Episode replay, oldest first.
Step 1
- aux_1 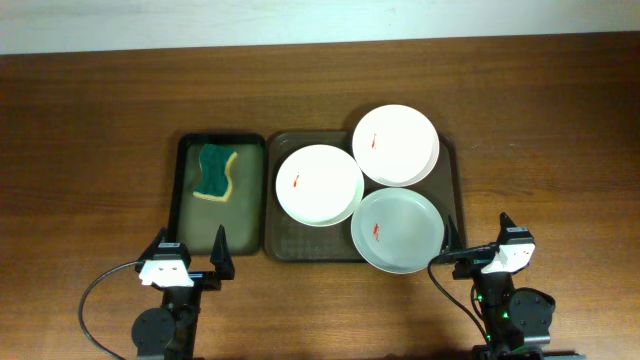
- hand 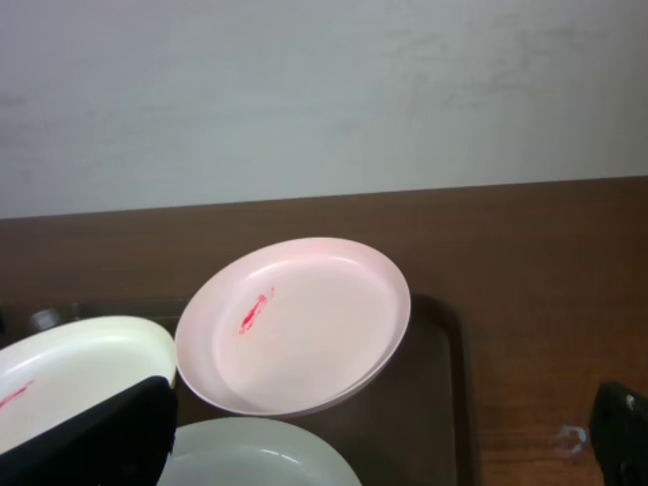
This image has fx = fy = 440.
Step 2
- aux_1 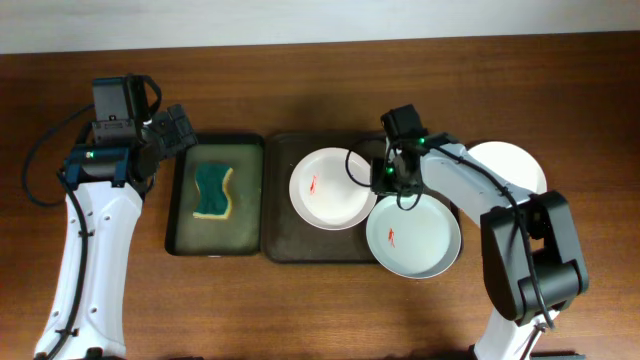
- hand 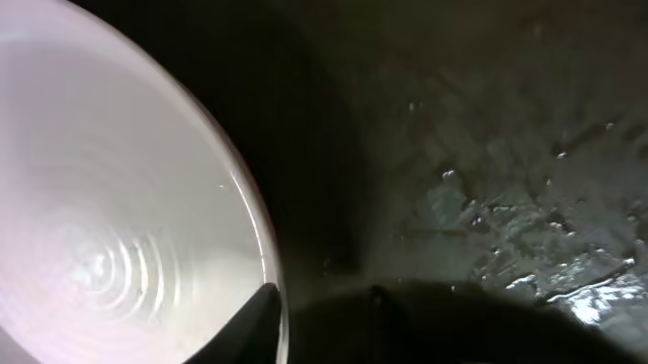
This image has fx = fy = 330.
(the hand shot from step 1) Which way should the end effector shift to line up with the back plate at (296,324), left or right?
left
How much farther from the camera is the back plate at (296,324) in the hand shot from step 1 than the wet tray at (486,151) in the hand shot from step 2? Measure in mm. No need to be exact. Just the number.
281
